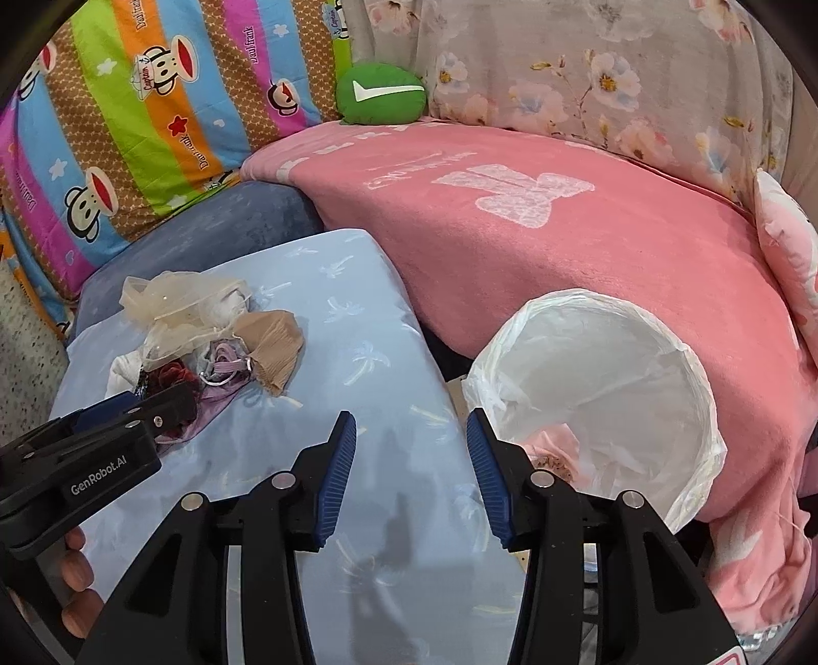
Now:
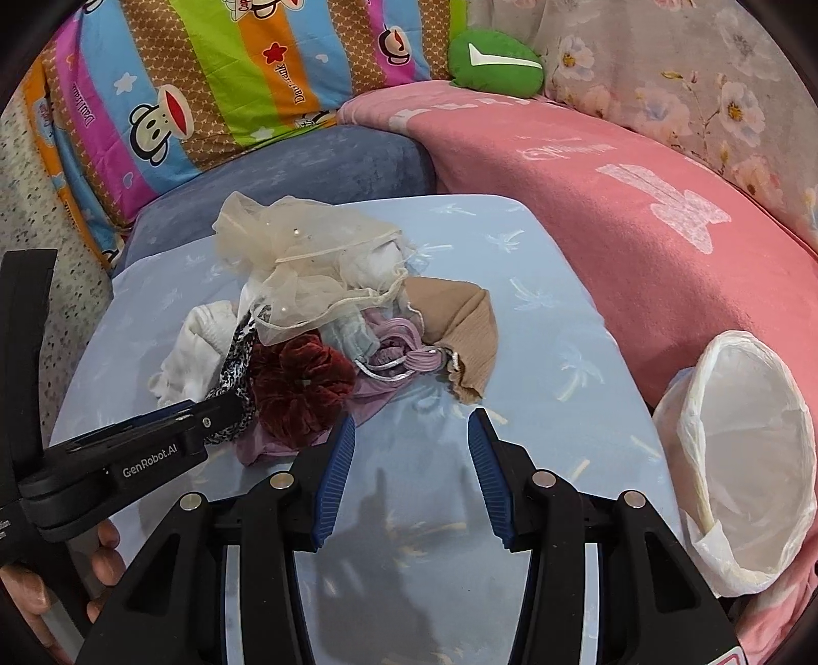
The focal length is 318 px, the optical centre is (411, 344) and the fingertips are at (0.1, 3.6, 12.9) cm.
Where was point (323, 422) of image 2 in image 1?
[184, 417]
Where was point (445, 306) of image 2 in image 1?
[258, 330]
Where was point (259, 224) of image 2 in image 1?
[143, 297]
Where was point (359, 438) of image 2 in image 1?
[210, 428]
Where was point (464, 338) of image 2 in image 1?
[266, 350]
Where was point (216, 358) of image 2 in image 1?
[130, 388]
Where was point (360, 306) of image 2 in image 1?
[208, 339]
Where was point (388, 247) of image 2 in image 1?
[232, 295]
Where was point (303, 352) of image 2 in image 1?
[168, 373]
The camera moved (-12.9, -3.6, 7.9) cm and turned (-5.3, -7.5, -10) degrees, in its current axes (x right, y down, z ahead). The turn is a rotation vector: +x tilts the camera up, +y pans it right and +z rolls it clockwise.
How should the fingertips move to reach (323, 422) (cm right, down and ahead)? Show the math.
In image 1: (184, 417)
Lens distortion: too large to triangulate
Depth by eye ≈ 17.9 cm
Right of the camera ≈ -5.2 cm
Down from the camera ≈ 4.6 cm
From the fingertips = (right, down, depth) − fingertips = (-5.2, 4.6, 17.9) − (0.1, 3.6, 12.9) = (-5.3, 1.0, 5.0) cm
Would closing now pinch that exact spot? no
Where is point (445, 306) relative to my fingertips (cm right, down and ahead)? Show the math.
In image 1: (258, 330)
Lens distortion: too large to triangulate
Depth by eye ≈ 22.0 cm
Right of the camera = (x − centre x) × depth / focal length = (445 − 411) × 22.0 / 318 = 2.4 cm
Down from the camera = (y − centre y) × depth / focal length = (306 − 344) × 22.0 / 318 = -2.6 cm
From the fingertips = (right, down, depth) − fingertips = (2.4, -2.6, 22.0) − (0.1, 3.6, 12.9) = (2.3, -6.2, 9.1) cm
Would closing now pinch that exact spot? no
